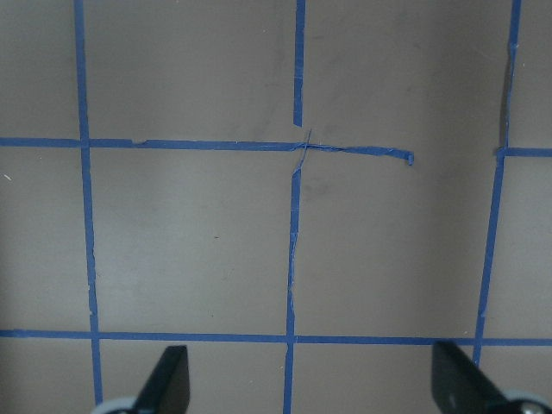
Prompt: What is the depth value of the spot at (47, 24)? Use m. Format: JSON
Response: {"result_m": 0.437}

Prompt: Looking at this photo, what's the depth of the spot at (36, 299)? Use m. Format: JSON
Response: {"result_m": 0.491}

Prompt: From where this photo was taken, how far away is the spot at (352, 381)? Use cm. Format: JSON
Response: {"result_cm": 51.1}

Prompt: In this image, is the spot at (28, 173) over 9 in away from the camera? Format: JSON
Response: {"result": true}

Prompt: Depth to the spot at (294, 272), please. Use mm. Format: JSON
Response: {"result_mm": 487}

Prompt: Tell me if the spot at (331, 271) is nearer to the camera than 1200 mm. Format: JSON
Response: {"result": true}

